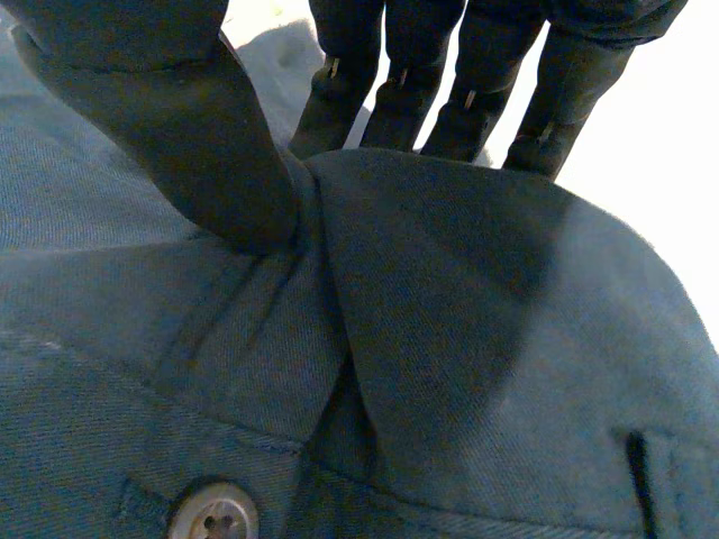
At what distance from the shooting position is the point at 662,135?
54.8 cm

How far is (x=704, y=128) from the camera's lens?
1.709 ft

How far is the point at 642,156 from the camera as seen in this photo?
56.6cm

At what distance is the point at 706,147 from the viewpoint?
1.718 feet

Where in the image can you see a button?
[214,515]

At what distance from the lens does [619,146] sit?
0.578 m
